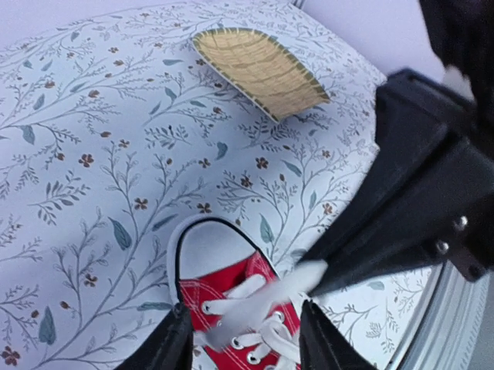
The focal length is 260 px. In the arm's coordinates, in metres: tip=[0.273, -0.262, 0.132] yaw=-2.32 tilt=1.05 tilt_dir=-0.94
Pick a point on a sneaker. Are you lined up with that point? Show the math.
Sneaker: at (217, 266)
Where the gripper would land, going straight down: (242, 315)
Error right in the picture ≈ 0.007 m (measured in the arm's xy plane; from this camera angle, the point appears left of the landing spot)
Error up in the picture ≈ 0.041 m
Picture right, in the arm's axes = (cos(yaw), sin(yaw)) = (cos(-2.32), sin(-2.32)) = (-0.681, -0.732)
Picture up, in the arm's axes = (-sin(yaw), cos(yaw)) = (0.732, -0.681)
Move = error right · picture right + error up · picture up = 0.007 · (-0.681, -0.732) + 0.041 · (0.732, -0.681) = (0.025, -0.033) m
Target = tip + move = (0.273, -0.262) + (0.025, -0.033) = (0.298, -0.295) m
Distance to move = √(0.025² + (-0.033)²) = 0.041 m
Lined up (within 0.02 m)? 0.041 ≥ 0.02, so no
